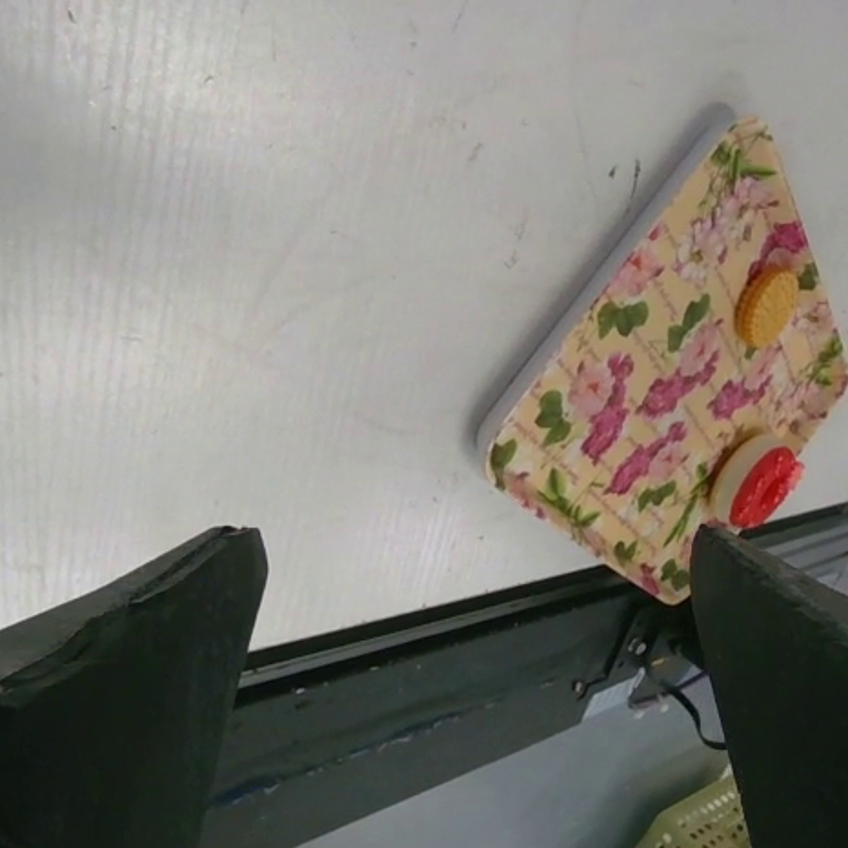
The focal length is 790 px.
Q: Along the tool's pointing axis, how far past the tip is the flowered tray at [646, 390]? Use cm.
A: ~22.4cm
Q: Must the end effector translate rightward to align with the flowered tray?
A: yes
